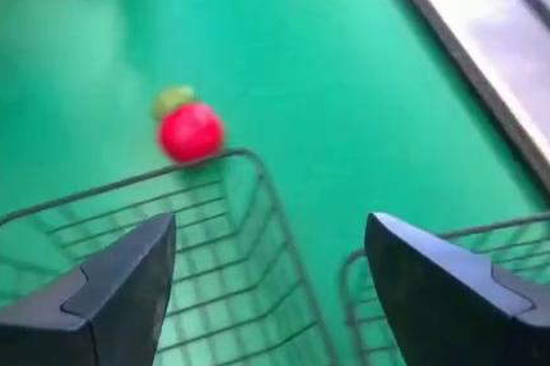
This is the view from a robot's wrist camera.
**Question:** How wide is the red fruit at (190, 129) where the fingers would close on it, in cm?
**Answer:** 6.3 centimeters wide.

